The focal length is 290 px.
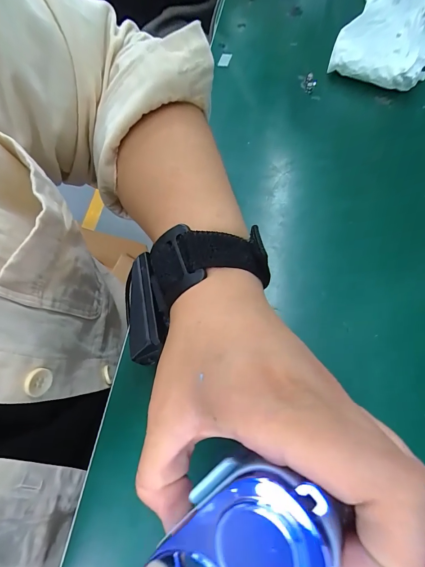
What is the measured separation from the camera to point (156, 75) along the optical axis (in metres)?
0.187

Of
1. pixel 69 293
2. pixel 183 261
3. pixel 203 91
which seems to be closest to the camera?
pixel 183 261

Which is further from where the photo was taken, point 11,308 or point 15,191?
point 15,191

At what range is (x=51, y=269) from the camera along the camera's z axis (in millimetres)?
166

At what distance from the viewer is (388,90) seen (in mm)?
292

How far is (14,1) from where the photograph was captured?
0.175 metres

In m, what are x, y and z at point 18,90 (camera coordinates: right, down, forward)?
(-0.106, -0.104, 0.179)

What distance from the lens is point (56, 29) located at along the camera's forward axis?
7.53 inches

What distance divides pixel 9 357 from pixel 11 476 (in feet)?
0.198

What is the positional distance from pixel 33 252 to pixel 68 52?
128mm

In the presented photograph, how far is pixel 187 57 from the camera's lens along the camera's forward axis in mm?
193

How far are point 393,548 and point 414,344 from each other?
1.570ft

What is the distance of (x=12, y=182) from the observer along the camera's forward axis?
0.553ft

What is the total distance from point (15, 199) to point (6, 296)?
0.059 m

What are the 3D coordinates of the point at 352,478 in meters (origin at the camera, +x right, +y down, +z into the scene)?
(0.036, 0.050, 0.069)

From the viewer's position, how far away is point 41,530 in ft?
0.524

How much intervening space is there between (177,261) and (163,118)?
0.108 m

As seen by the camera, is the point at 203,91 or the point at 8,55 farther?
the point at 203,91

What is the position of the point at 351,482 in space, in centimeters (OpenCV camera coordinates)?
(3.5, 5.1, 6.9)

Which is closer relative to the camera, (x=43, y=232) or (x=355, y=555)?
(x=355, y=555)

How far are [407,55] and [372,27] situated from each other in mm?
41

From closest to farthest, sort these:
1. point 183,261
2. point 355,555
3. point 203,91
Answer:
point 355,555 → point 183,261 → point 203,91

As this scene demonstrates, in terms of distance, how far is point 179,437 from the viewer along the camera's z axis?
0.359 feet
